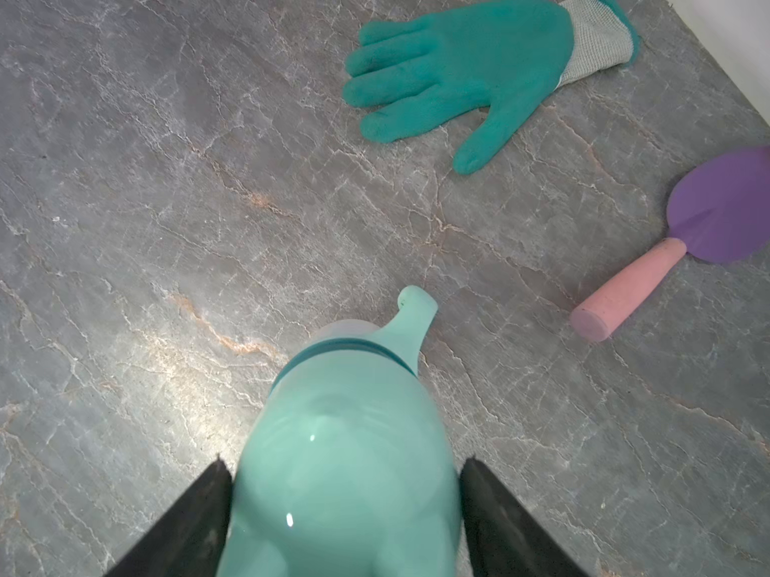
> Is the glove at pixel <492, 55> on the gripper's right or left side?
right
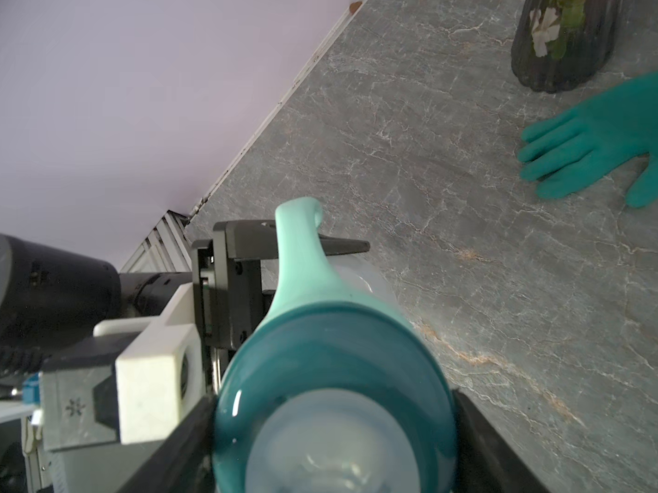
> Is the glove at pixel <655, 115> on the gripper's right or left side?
right
